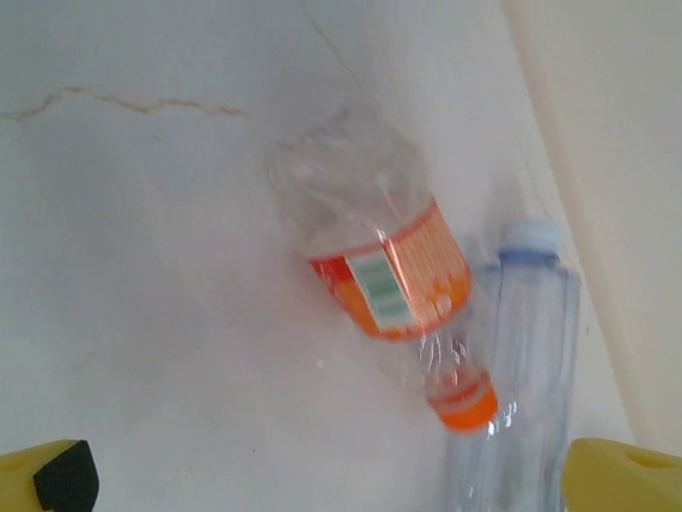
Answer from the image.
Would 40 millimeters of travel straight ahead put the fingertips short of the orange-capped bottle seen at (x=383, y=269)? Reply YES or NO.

YES

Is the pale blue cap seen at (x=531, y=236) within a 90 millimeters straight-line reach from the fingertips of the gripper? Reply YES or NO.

NO

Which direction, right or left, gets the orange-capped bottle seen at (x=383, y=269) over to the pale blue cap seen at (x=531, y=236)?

right

